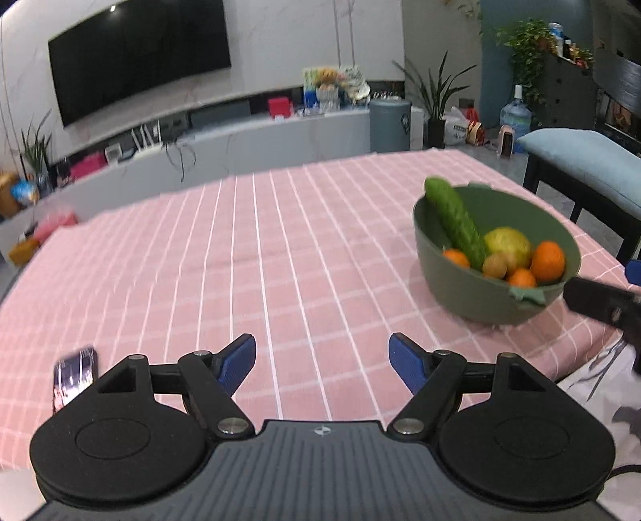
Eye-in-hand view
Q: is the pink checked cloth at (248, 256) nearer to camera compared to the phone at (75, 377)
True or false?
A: False.
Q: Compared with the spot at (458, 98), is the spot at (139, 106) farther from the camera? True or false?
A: False.
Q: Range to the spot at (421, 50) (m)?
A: Its depth is about 1.68 m.
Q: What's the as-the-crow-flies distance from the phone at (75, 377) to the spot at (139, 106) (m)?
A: My estimate is 1.92 m.
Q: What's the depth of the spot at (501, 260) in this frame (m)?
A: It's about 0.25 m away.
